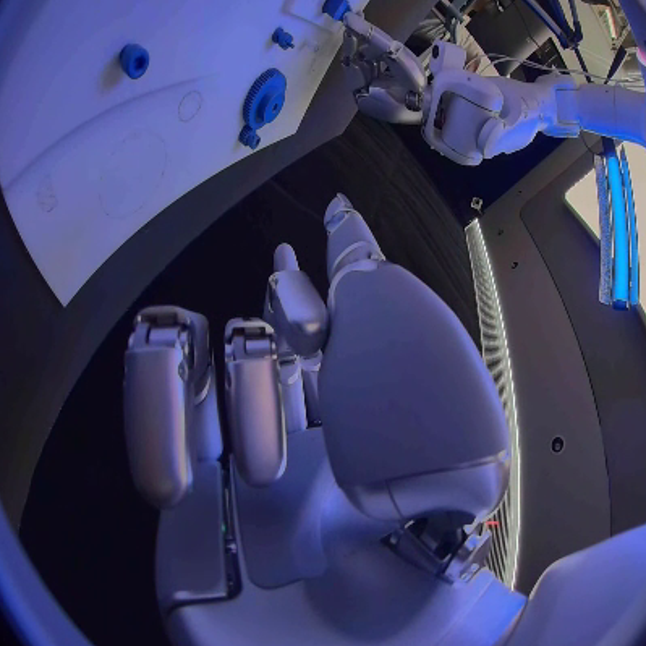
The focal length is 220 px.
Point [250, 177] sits 34.2 cm from the camera.
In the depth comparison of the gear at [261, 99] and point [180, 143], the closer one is point [180, 143].
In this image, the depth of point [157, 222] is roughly 19.3 cm.
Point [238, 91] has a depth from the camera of 15.5 cm.
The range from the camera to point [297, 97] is 25.1 cm.
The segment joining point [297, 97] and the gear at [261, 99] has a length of 10.8 cm.
